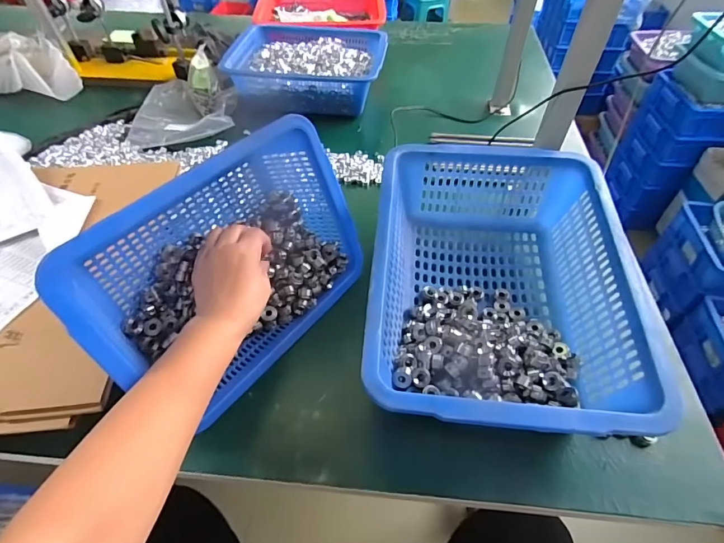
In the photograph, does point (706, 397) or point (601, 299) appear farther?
point (706, 397)

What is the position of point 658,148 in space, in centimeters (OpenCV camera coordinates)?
(114.6, -47.6, 159.4)

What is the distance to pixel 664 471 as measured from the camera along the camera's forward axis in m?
0.407

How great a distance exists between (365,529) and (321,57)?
1072 mm

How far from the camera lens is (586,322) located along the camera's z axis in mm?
459

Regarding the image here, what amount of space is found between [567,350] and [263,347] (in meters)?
0.352

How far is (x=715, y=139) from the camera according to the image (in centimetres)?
149.7

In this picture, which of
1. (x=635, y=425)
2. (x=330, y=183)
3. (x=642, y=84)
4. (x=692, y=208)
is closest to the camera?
(x=635, y=425)

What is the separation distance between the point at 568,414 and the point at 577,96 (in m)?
0.407

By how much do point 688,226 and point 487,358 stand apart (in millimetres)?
1380

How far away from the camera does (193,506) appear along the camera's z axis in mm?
586

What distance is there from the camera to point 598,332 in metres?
0.439

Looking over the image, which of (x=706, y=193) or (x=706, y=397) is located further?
(x=706, y=193)

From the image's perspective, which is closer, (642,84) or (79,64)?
(79,64)

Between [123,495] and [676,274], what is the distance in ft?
5.490

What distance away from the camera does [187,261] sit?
47.5cm

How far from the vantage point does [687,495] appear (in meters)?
0.394

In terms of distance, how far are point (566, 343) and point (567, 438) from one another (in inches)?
4.26

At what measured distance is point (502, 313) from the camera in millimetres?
514

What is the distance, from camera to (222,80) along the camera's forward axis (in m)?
0.902

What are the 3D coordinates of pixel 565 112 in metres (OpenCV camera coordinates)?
(0.271, -0.210, 0.548)

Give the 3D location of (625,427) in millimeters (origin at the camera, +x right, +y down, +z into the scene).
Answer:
(210, 124, 328)

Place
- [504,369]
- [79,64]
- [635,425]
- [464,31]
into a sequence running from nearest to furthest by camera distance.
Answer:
[635,425], [504,369], [79,64], [464,31]
